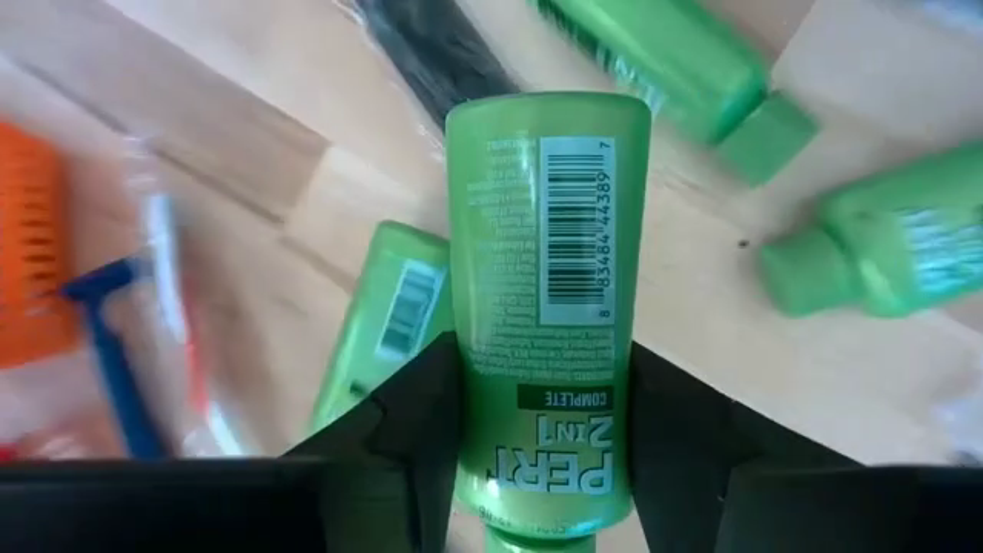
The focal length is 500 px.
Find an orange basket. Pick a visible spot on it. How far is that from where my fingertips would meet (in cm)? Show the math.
Where the fingertips would meet: pixel (541, 368), depth ≈ 11.0 cm
Orange basket: pixel (39, 320), depth ≈ 19.1 cm
Ahead = object depth - fingertip depth = 19.1 - 11.0 = 8.1 cm
Right of the fingertips ≈ -18.7 cm
Down from the fingertips ≈ -0.4 cm
Distance = √(ahead² + right² + down²) = √(8.1² + (-18.7)² + (-0.4)²) = 20.4 cm
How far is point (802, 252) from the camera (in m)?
0.125
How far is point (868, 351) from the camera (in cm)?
14.1
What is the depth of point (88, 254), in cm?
19.4
